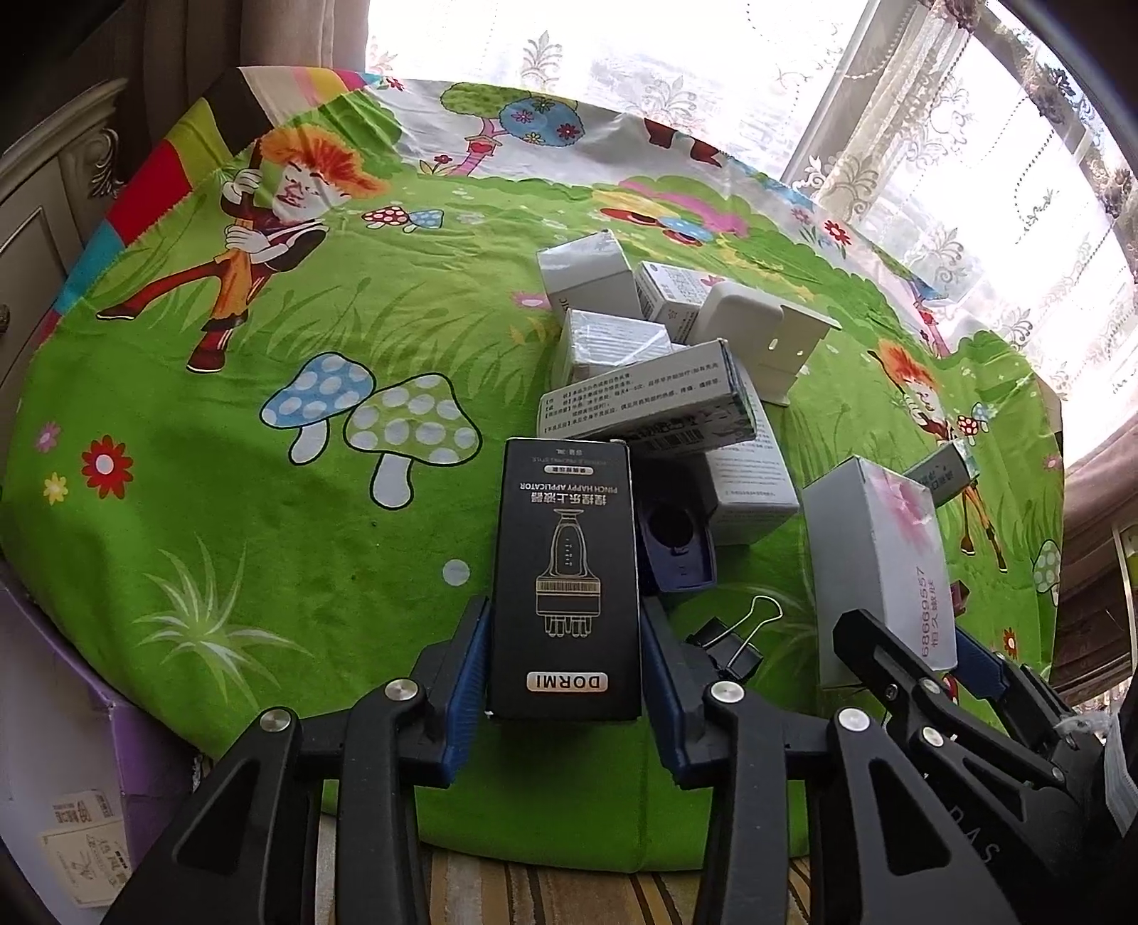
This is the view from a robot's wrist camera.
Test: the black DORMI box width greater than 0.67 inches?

yes

